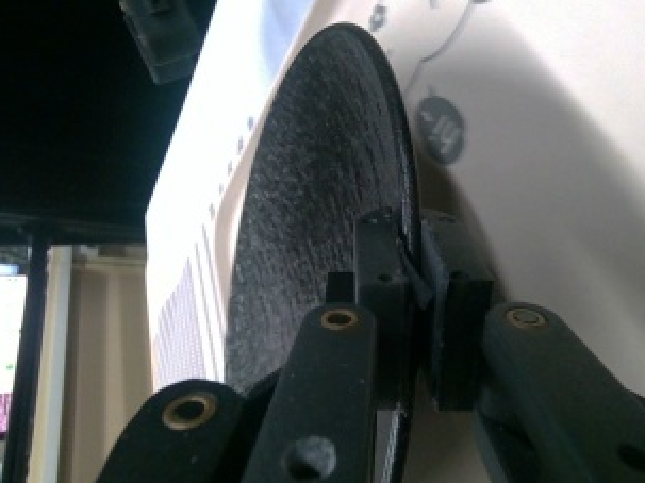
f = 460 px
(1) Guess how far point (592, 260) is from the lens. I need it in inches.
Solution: ~4.3 inches
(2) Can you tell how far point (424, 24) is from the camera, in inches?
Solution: ~6.9 inches
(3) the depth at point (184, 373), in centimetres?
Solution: ~41.1 centimetres
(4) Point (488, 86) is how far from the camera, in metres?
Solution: ~0.145 metres
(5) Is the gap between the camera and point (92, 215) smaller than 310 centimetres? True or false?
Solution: True
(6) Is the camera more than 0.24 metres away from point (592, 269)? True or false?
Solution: False
